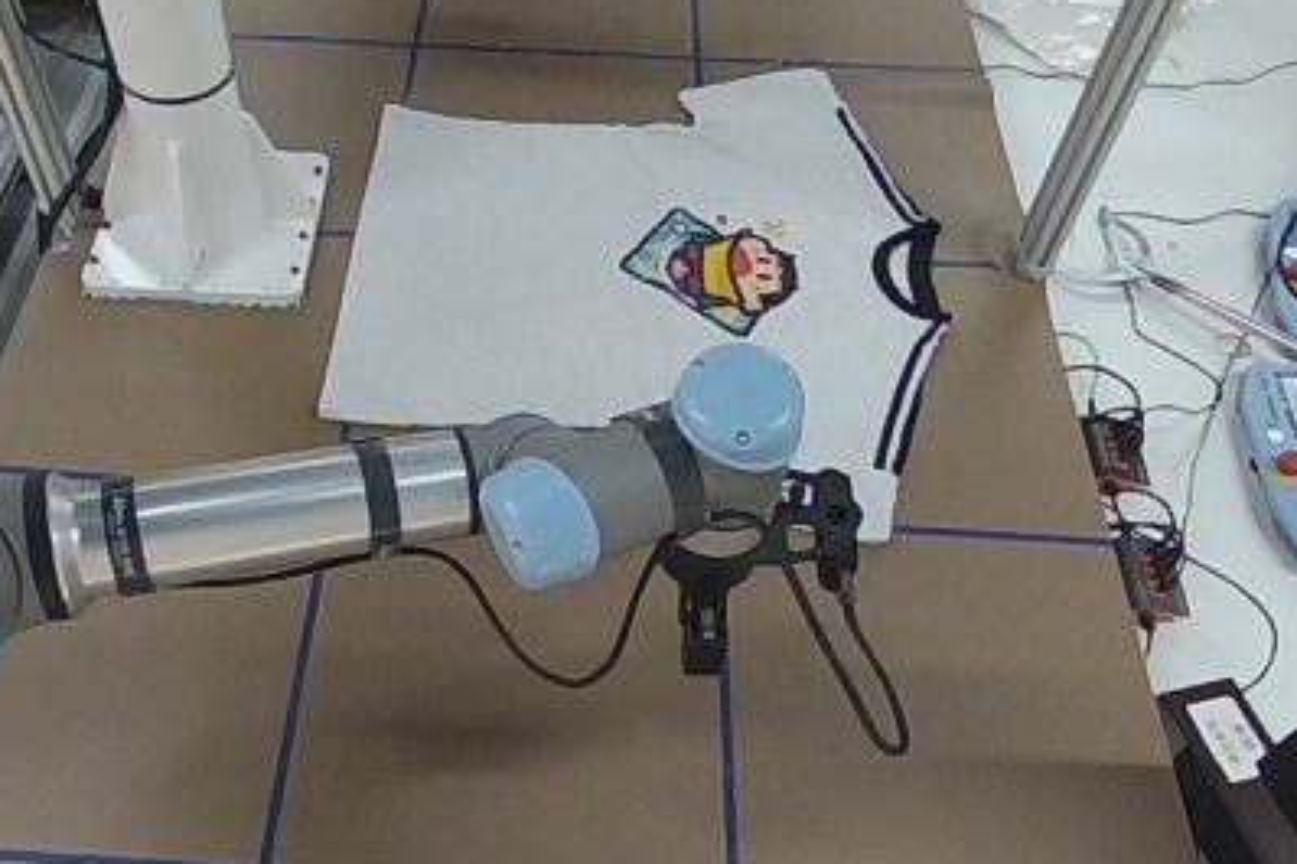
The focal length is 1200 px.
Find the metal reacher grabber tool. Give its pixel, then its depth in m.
(1125, 249), 1.620 m
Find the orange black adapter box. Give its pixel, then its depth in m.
(1112, 441), 1.383 m
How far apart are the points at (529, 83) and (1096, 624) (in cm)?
101.6
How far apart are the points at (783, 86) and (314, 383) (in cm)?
80.8
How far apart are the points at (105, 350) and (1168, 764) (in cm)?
116.5
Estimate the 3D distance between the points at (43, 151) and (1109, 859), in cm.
131.2
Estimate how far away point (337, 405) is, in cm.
130.8
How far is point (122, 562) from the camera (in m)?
0.756
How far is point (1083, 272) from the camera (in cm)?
159.8
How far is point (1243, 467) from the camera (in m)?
1.398
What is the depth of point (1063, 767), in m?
1.082
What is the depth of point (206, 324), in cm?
139.5
